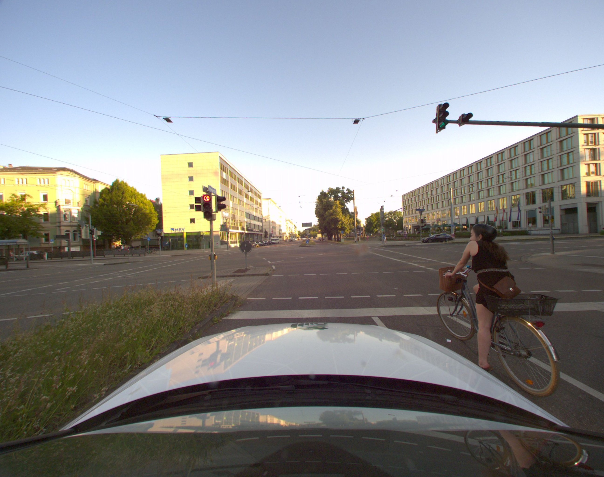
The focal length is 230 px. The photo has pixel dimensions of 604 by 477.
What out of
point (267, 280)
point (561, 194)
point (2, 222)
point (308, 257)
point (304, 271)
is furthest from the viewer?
point (561, 194)

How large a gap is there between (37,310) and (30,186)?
59586mm

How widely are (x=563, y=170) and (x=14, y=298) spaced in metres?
77.1

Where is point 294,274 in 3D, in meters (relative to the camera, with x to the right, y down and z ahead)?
(-0.52, 1.63, 10.09)

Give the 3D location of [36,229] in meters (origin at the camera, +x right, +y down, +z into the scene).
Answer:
(-51.63, -1.44, 43.27)

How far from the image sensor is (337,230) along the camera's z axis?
206 ft

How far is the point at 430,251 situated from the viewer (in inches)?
738

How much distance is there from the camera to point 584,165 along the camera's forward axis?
143 ft

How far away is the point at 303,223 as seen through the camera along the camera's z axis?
46.4 metres

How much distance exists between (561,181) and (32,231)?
101 meters

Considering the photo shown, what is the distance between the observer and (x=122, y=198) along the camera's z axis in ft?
152

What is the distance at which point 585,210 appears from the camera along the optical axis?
4368 centimetres

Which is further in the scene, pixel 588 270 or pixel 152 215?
pixel 152 215

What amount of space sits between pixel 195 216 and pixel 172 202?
6.45 meters

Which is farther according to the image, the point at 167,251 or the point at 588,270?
the point at 167,251

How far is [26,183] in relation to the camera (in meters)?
43.3

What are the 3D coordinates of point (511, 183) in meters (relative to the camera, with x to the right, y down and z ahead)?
(53.38, -13.84, 58.70)

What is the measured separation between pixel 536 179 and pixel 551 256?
187 feet

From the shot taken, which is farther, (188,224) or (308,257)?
(188,224)

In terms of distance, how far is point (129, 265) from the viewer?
18.3 m

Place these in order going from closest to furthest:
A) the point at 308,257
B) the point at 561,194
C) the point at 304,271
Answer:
the point at 304,271, the point at 308,257, the point at 561,194

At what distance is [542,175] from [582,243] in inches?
1804

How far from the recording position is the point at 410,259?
14.4 metres
